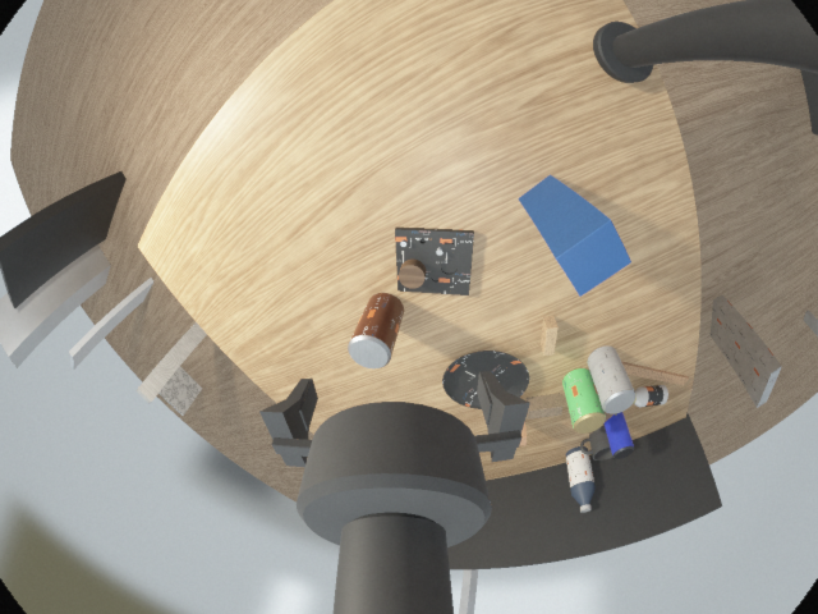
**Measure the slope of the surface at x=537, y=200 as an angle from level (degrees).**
90°.

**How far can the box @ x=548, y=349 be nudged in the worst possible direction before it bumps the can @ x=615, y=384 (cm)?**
9 cm.

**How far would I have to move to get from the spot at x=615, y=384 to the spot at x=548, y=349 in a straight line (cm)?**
14 cm.

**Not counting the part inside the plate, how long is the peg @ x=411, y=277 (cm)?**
2 cm.

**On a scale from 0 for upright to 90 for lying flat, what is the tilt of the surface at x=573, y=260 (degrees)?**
90°.

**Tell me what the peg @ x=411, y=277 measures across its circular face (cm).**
4 cm.

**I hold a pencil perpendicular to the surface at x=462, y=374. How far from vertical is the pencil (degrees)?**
1°.

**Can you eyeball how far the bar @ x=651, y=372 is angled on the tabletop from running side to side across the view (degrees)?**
10°.

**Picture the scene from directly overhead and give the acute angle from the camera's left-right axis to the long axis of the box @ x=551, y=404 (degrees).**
16°.

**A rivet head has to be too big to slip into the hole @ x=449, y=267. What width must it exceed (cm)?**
3 cm.

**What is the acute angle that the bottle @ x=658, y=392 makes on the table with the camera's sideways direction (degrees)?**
5°.

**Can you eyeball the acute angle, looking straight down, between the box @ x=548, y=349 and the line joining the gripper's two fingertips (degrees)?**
81°.

